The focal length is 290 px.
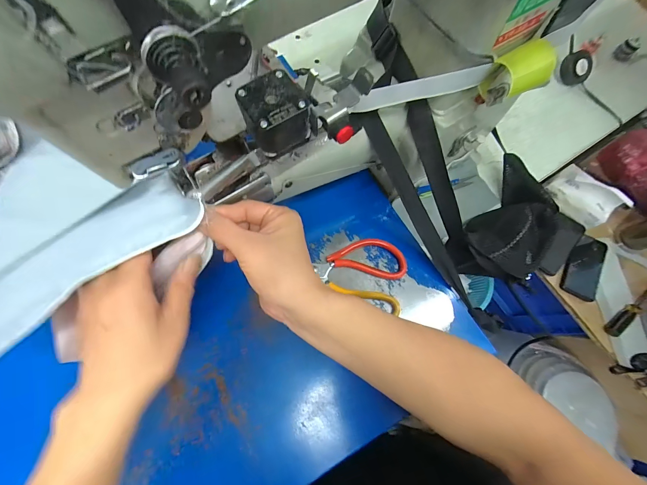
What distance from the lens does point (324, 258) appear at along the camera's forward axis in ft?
1.336

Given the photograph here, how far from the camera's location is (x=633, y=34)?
0.556 m

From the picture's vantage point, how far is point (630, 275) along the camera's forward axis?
72.6 cm

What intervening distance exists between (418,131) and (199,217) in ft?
0.834

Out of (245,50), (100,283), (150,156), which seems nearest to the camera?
(245,50)

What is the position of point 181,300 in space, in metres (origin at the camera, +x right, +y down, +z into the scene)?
(-0.125, 0.051, 0.259)

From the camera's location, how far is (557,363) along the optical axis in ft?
2.801

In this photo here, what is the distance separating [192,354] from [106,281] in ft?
0.557

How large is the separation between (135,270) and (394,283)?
0.297m

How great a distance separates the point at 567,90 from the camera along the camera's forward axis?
0.523 m

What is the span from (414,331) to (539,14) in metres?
0.305

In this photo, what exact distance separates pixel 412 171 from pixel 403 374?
0.237 m

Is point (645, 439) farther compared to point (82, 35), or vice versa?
point (645, 439)

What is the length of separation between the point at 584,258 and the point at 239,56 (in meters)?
1.086

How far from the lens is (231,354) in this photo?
1.245 ft

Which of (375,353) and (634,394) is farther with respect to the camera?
(634,394)

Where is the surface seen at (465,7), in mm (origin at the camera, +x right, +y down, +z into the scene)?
(116, -191, 239)

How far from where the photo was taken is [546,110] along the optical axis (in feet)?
1.688

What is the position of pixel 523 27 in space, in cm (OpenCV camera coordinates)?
(18.0, -19.3, 26.5)

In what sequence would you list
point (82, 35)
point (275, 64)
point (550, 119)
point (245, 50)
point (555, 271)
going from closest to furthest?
point (82, 35)
point (245, 50)
point (275, 64)
point (550, 119)
point (555, 271)

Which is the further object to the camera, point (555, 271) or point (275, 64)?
point (555, 271)

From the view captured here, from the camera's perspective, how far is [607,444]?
81.3 centimetres

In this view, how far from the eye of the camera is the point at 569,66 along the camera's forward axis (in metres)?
0.533
